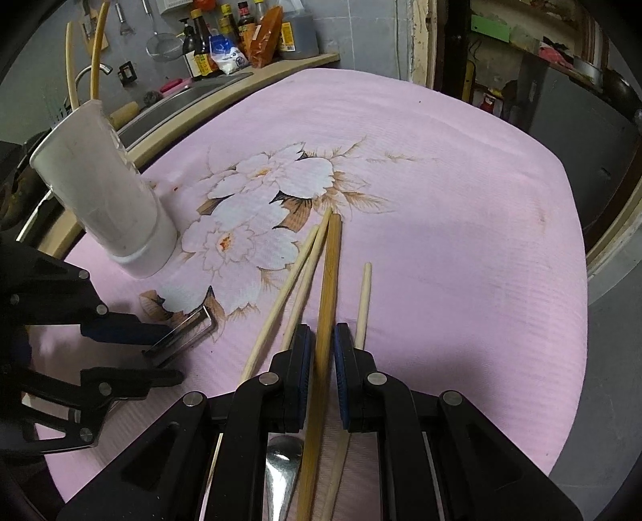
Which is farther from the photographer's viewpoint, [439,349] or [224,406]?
[439,349]

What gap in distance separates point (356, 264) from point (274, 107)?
0.858ft

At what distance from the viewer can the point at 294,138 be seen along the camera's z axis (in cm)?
21.9

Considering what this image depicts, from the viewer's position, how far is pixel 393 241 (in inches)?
5.67

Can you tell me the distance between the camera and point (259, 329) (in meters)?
0.128

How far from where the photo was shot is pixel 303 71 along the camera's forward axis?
355mm

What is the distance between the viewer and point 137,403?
105mm

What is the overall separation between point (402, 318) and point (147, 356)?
15.3cm

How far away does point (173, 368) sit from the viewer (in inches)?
4.68

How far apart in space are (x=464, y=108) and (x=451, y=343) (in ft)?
1.004

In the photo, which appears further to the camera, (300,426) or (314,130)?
(314,130)

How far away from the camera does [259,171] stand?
0.195m

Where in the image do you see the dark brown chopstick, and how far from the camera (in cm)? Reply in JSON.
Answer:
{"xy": [327, 317], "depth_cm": 12.3}

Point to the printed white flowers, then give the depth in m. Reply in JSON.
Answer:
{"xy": [261, 209], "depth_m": 0.169}

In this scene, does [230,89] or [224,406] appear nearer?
[224,406]

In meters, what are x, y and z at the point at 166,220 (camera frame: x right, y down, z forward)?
(-0.119, -0.037, 0.165)

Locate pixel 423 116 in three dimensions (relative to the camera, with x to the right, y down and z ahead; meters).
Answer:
(0.116, -0.167, 0.218)

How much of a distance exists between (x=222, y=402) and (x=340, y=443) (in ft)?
0.189

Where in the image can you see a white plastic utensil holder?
(104, 192)

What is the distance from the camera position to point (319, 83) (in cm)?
30.0

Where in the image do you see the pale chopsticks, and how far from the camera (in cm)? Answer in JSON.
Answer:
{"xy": [293, 281], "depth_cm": 14.0}
